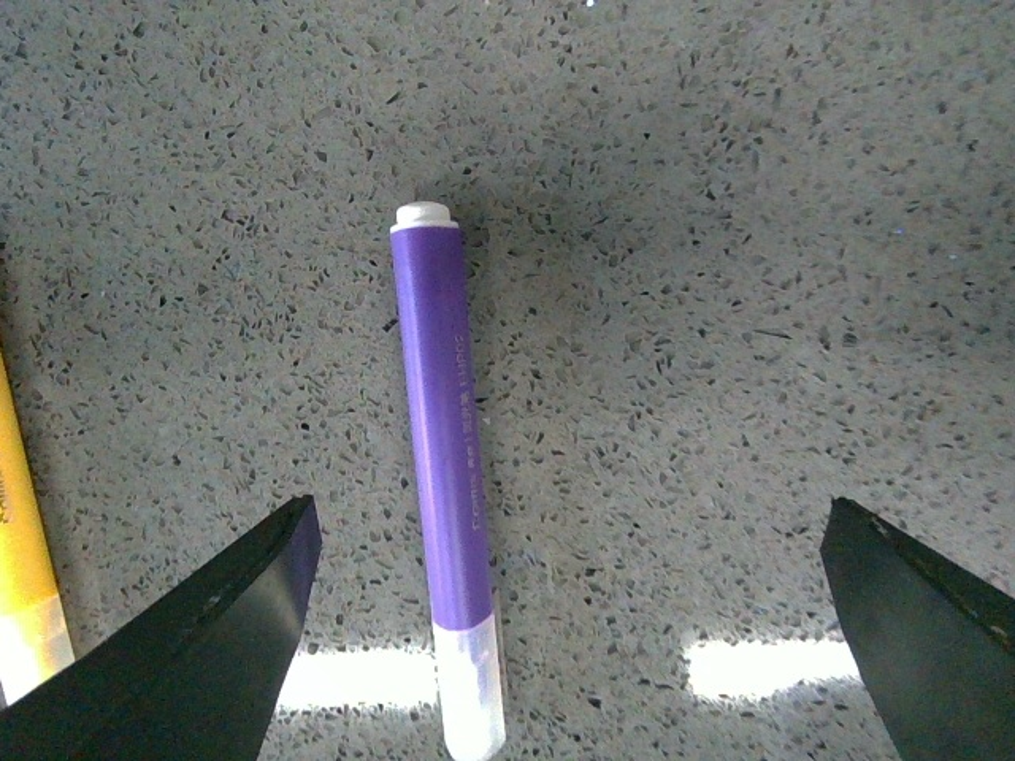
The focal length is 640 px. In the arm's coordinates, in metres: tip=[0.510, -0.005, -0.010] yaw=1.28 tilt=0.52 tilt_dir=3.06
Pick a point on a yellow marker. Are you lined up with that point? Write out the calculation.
Yellow marker: pixel (37, 650)
Going straight down, the gripper lands at: (565, 476)
Offset right in the image ~ -0.134 m
Offset up in the image ~ -0.051 m
Image right, in the arm's axes = (cos(yaw), sin(yaw)) = (cos(1.28), sin(1.28)) = (0.287, 0.958)
Image up, in the arm's axes = (-sin(yaw), cos(yaw)) = (-0.958, 0.287)
Move = offset right * image right + offset up * image up = -0.134 * (0.287, 0.958) + (-0.051) * (-0.958, 0.287) = (0.010, -0.143) m
Goal = tip + move = (0.510, -0.005) + (0.010, -0.143) = (0.520, -0.148) m
Distance to move = sqrt(0.010**2 + (-0.143)**2) = 0.143 m
Lined up (within 0.02 m)? 0.143 >= 0.02, so no
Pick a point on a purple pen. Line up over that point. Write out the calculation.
Purple pen: pixel (424, 237)
Going straight down, the gripper lands at: (565, 476)
Offset right in the image ~ -0.032 m
Offset up in the image ~ 0.053 m
Image right, in the arm's axes = (cos(yaw), sin(yaw)) = (cos(1.28), sin(1.28)) = (0.287, 0.958)
Image up, in the arm's axes = (-sin(yaw), cos(yaw)) = (-0.958, 0.287)
Move = offset right * image right + offset up * image up = -0.032 * (0.287, 0.958) + 0.053 * (-0.958, 0.287) = (-0.060, -0.015) m
Goal = tip + move = (0.510, -0.005) + (-0.060, -0.015) = (0.450, -0.020) m
Distance to move = sqrt((-0.060)**2 + (-0.015)**2) = 0.062 m
Lined up before moving (within 0.02 m)? 0.062 >= 0.02, so no
